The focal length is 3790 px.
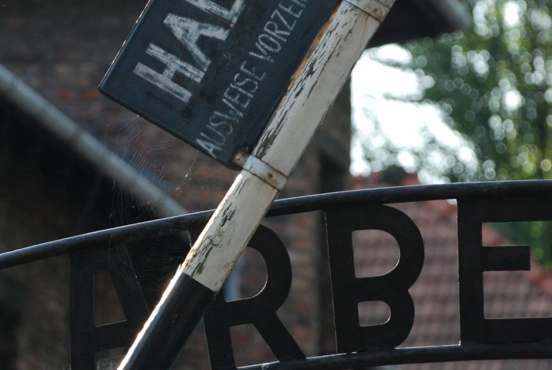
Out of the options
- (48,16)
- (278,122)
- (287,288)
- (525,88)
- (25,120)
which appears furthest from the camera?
(525,88)

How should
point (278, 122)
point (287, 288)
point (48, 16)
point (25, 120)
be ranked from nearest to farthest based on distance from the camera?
1. point (278, 122)
2. point (287, 288)
3. point (25, 120)
4. point (48, 16)

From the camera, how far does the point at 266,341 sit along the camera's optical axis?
9378mm

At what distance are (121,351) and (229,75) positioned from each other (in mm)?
1807

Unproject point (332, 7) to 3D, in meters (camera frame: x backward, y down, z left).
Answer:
(-8.26, -0.39, -0.12)

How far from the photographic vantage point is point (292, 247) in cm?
2602

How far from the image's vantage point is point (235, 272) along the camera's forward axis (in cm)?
2410

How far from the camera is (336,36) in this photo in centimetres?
809

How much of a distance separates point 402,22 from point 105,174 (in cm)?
532

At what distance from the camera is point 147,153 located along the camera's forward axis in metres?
9.06

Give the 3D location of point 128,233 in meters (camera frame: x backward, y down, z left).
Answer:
(-9.27, 0.12, 0.36)

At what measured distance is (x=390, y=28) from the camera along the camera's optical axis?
2877 centimetres

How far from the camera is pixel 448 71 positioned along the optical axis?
4749 centimetres

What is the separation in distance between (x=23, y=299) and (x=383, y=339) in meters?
14.8

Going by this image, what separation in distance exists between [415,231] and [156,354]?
1993mm

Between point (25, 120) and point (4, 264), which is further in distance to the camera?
point (25, 120)

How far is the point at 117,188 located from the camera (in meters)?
23.7

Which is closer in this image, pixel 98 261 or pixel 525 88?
pixel 98 261

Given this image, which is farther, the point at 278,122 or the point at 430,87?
the point at 430,87

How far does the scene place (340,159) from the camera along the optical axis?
92.5ft

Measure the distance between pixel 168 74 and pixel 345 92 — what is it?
65.5 ft

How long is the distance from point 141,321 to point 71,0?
16.8m

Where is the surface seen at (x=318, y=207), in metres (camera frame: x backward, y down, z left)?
(-9.29, 0.05, -0.10)
